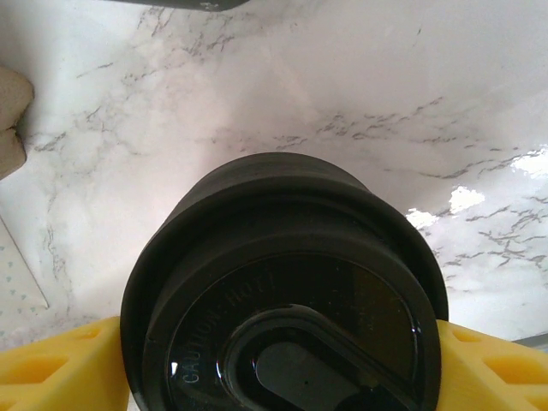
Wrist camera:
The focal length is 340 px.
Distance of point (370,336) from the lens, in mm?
79 mm.
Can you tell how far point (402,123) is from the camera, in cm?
13.6 cm.
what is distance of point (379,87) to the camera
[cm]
13.4 cm.
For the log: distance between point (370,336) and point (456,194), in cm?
8.8 cm.
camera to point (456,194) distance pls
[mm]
139 mm.
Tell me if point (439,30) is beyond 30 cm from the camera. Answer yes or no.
No.
